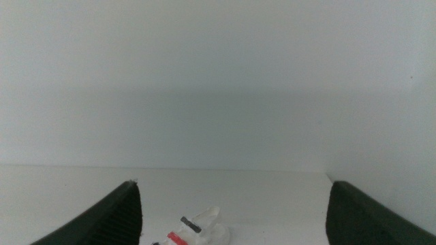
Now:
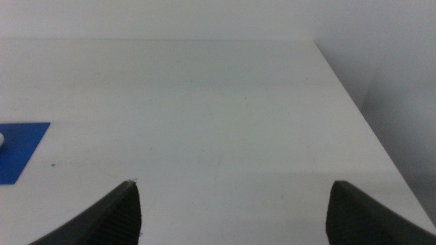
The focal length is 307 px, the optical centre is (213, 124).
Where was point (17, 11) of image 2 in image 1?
[63, 142]
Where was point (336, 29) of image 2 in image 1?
[346, 165]
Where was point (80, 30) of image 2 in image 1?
[114, 159]
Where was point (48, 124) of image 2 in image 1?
out of view
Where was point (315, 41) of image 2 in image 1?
[327, 175]
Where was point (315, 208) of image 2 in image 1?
out of view
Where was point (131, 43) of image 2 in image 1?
[157, 171]
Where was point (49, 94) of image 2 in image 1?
hidden
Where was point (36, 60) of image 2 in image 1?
[71, 187]
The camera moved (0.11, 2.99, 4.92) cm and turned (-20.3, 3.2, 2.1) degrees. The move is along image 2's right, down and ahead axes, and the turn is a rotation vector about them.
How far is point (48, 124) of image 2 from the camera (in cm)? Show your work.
Match in image 1: out of view, so can't triangulate
Depth by eye ≈ 37.3 cm
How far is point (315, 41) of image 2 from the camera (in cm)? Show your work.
Match in image 1: (327, 175)
Lens distortion: small
Corrected for the turn = (327, 175) rotated by (20.3, -3.2, -2.1) degrees = (308, 61)
Disparity in y = 61 - 41 = 20 px
Pixels from centre = 61 - 124 = -63 px
Depth = (focal length · move down - pixels from centre · move ahead) / disparity = (307 · 2.99 - (-63) · 4.92) / 20 = (917.93 - (-309.96)) / 20 = 1227.89 / 20 = 61.4 cm
